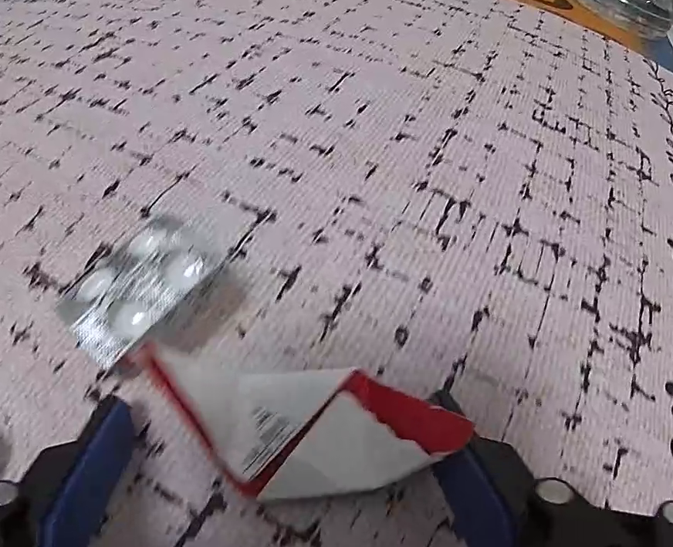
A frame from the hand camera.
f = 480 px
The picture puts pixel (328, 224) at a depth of 6.6 inches.
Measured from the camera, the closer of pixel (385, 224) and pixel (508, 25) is pixel (385, 224).
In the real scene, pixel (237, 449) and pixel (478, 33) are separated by 12.0 inches, point to point.
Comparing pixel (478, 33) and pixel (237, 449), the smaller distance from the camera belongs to pixel (237, 449).
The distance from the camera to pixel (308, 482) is 3.8 inches.
